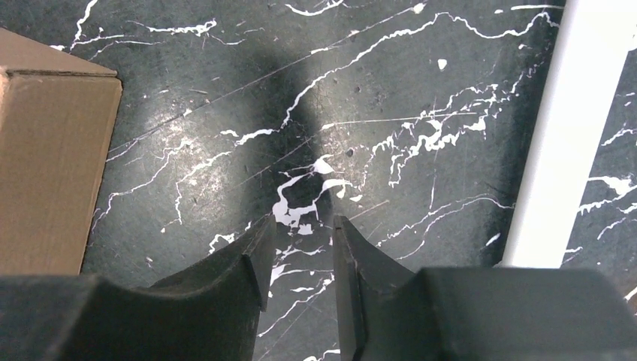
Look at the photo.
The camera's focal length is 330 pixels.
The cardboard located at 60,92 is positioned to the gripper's left.
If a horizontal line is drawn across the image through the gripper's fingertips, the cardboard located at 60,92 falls above it.
